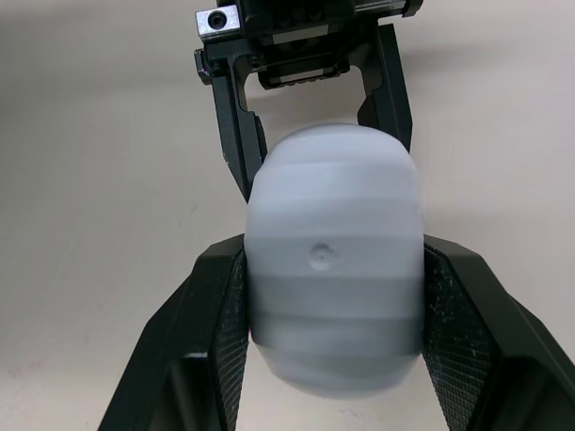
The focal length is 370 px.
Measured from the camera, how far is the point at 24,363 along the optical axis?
0.18 metres

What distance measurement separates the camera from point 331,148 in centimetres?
8.4

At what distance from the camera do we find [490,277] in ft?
0.22

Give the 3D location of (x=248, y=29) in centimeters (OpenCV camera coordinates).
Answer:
(-1.3, -6.1, 12.0)

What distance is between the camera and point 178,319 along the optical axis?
0.06m

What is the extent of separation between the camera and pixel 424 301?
8.1 cm

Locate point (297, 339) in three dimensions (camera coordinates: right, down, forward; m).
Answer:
(0.002, 0.027, 0.079)

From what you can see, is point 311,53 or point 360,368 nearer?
point 360,368

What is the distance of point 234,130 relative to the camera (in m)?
0.13

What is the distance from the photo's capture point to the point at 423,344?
0.270 ft

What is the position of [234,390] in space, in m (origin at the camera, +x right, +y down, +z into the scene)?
(-0.010, 0.035, 0.072)

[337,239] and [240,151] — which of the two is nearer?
[337,239]

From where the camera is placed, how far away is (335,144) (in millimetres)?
85

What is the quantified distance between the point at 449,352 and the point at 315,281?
29 millimetres

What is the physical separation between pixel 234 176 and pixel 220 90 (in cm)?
3.2

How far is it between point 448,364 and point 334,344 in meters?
0.02

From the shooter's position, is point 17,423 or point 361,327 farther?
point 17,423

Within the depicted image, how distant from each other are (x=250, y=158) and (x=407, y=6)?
0.256 ft

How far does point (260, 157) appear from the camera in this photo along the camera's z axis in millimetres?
132

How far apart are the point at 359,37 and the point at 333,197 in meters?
0.09
